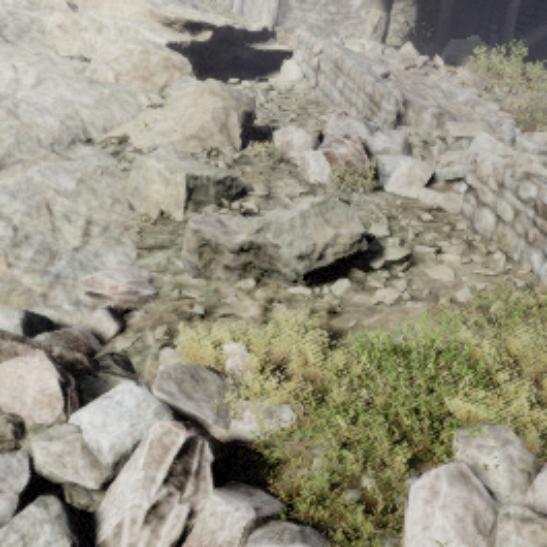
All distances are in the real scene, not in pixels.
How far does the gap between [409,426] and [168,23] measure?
1051 centimetres

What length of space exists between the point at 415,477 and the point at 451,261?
2.67 meters

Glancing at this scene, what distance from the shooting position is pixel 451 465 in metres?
2.75

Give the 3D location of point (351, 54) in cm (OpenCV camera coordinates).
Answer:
(127, -315, 1078)

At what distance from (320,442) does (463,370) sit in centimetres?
85

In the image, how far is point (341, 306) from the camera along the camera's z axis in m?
4.55

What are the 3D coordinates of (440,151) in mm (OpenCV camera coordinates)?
(1851, -1263, 7406)

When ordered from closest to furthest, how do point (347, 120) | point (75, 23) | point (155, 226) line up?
point (155, 226) → point (347, 120) → point (75, 23)

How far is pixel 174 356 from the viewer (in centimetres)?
412

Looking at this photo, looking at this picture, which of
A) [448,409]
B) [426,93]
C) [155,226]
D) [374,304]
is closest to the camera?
[448,409]

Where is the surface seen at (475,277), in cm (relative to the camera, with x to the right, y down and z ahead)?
(153, 4, 490)

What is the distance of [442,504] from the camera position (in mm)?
2556

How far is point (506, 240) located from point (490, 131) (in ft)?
9.57

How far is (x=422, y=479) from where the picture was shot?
2.71 metres

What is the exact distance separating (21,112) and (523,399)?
6691mm

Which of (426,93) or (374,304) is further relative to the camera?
(426,93)

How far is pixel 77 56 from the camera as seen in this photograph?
36.9 feet

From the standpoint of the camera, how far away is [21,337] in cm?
388

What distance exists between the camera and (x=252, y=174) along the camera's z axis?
6.96m

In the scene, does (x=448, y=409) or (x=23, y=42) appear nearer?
(x=448, y=409)

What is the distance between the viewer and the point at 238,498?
8.91 ft

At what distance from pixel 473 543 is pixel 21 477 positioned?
79.5 inches

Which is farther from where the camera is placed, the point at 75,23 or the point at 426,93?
the point at 75,23
